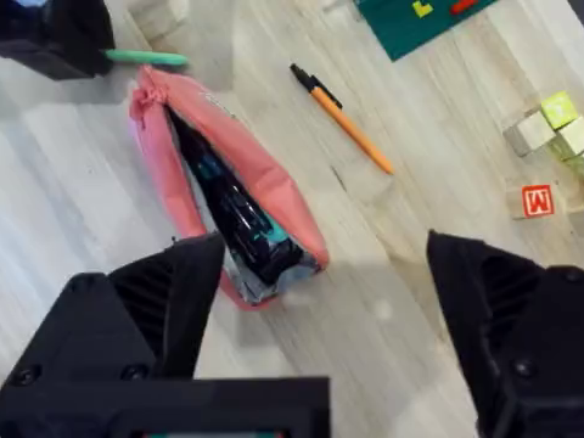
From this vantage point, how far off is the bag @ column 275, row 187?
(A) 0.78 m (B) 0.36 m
B
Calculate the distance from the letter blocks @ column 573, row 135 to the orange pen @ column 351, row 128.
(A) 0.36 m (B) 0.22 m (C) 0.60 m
B
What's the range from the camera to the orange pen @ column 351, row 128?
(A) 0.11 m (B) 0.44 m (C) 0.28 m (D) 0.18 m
B
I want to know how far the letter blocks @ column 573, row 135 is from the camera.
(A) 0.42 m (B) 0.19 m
A
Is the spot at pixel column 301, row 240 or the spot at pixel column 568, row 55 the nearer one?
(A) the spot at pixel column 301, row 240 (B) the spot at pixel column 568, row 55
A
